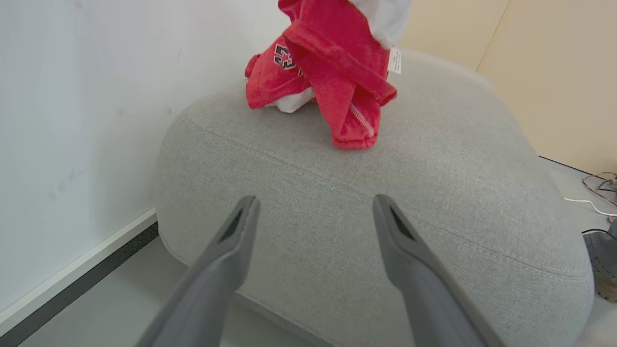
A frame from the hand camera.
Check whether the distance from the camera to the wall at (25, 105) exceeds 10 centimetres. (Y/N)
Y
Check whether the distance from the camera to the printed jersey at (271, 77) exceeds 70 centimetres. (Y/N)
N
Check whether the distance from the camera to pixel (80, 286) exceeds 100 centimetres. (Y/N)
N
